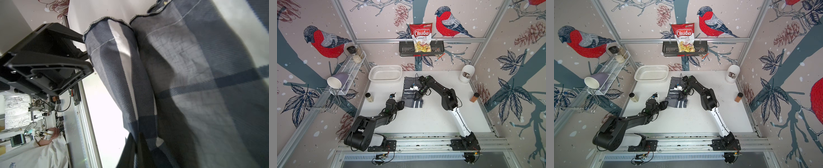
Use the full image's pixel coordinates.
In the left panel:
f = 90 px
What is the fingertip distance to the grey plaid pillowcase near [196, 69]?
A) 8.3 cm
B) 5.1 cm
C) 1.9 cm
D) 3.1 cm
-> A)
